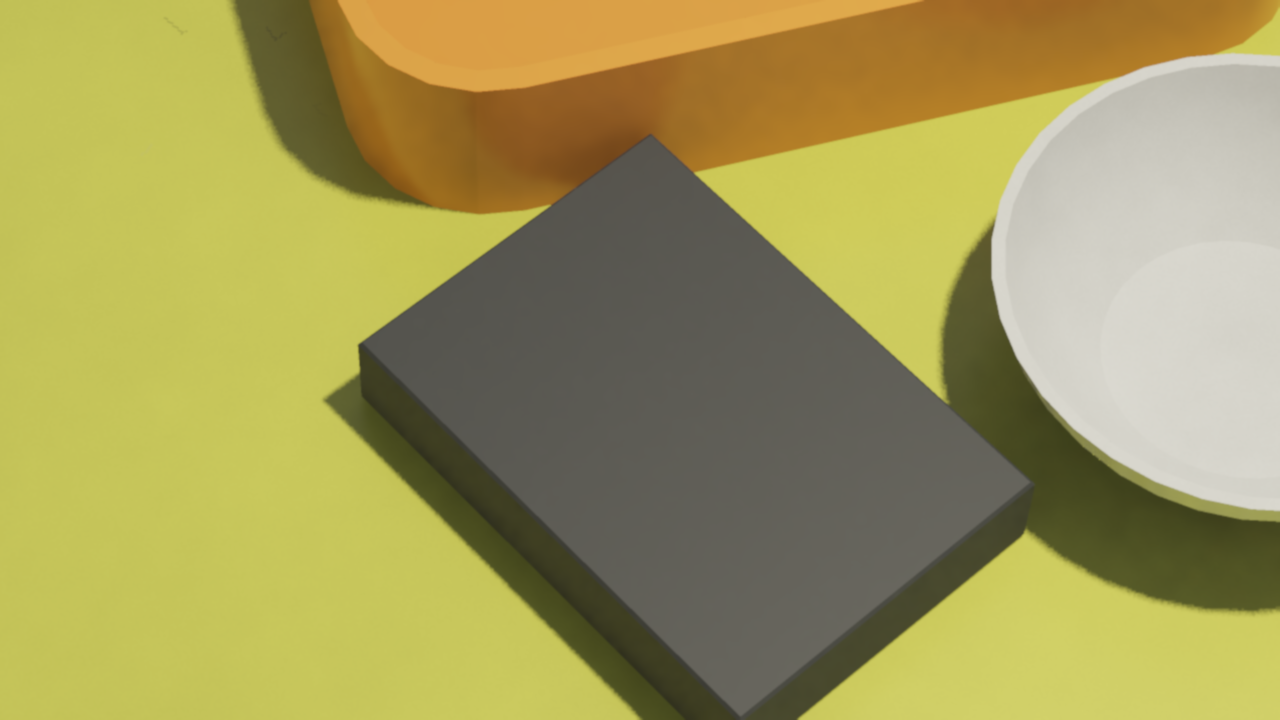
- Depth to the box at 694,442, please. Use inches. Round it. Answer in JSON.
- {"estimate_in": 32}
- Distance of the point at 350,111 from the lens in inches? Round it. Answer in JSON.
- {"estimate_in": 35}
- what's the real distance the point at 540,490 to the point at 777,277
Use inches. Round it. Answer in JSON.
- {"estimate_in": 3}
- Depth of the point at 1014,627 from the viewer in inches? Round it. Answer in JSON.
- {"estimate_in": 33}
